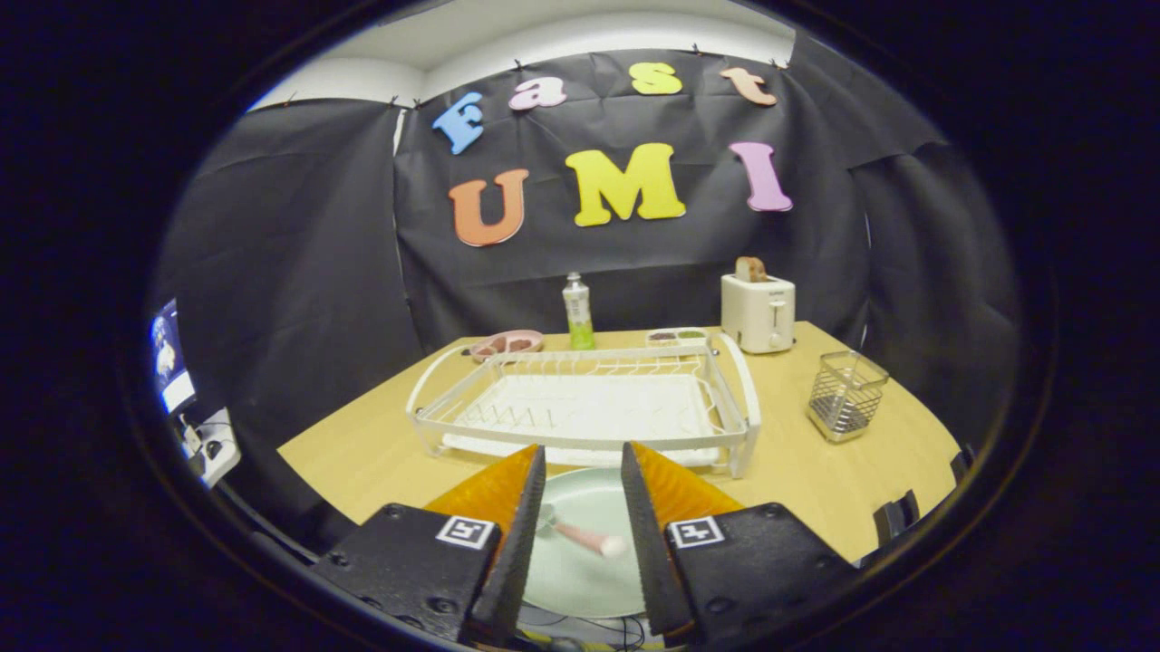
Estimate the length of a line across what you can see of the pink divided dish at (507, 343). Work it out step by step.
Physical span ≈ 21.1 cm
Edges: (469, 350), (543, 337)
Span in the image = √((543 − 469)² + (350 − 337)²) = 75 px
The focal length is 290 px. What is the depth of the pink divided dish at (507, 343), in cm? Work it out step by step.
Distance from the camera = focal length × physical span ÷ span in the image = 290 × 21.1 ÷ 75 = 81.6 cm
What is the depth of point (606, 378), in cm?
53.8
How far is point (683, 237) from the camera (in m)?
0.812
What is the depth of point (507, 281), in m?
0.936
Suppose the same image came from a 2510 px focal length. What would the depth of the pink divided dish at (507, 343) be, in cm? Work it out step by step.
Distance from the camera = focal length × physical span ÷ span in the image = 2510 × 21.1 ÷ 75 = 706.1 cm
